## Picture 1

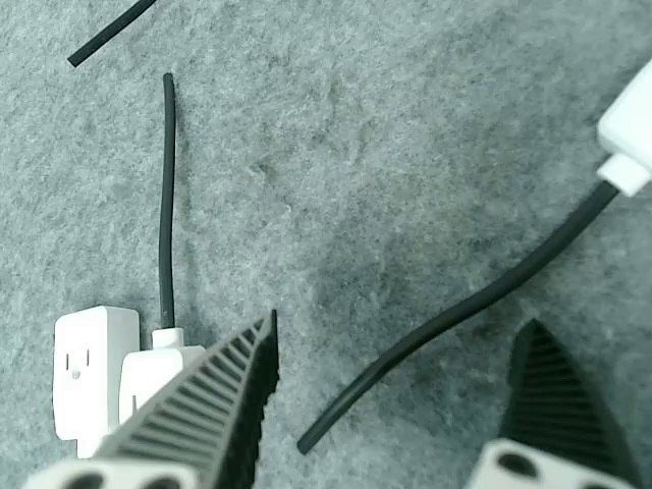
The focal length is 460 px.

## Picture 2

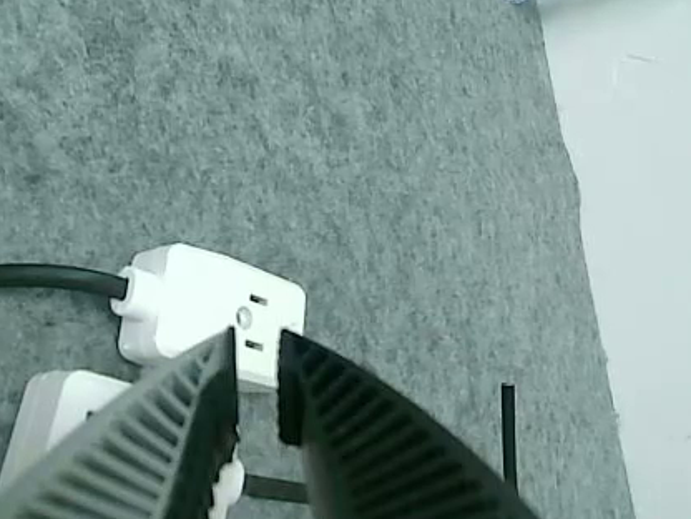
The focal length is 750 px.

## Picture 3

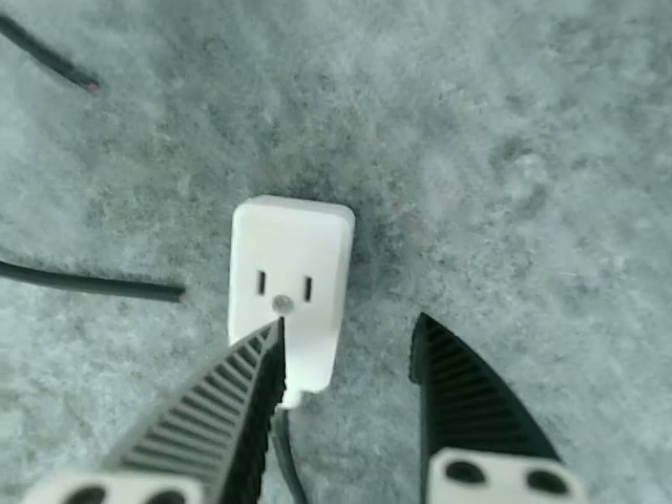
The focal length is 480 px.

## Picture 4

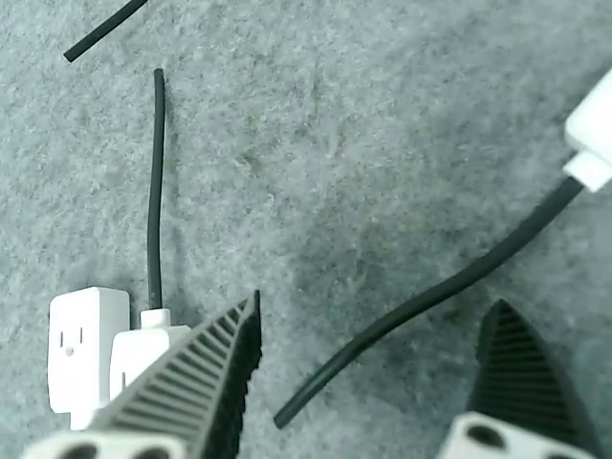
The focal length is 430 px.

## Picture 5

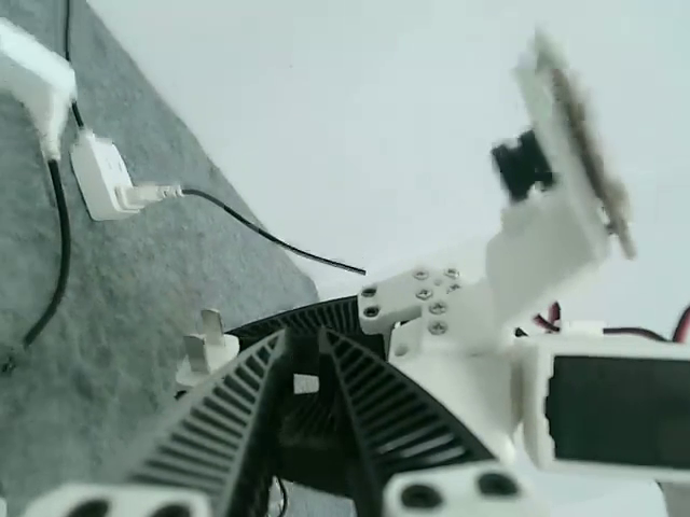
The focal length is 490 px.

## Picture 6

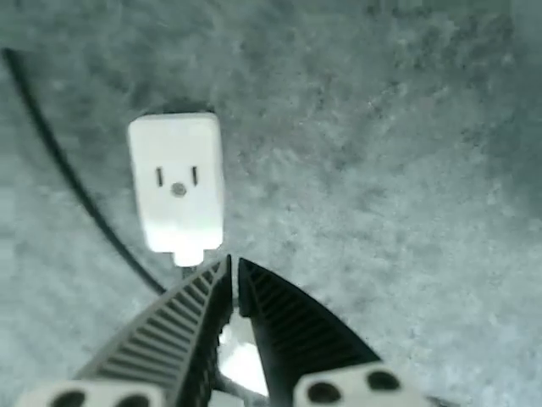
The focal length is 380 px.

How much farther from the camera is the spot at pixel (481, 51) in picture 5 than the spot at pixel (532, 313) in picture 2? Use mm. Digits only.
115
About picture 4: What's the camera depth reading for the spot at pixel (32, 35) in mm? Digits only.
227
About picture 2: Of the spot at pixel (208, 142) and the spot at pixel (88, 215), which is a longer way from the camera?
spot at pixel (208, 142)
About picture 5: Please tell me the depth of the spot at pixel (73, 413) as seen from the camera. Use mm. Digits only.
209
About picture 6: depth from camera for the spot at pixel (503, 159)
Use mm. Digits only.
160
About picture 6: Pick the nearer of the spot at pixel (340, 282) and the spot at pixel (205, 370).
spot at pixel (205, 370)
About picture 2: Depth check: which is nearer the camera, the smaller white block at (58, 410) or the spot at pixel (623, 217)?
smaller white block at (58, 410)
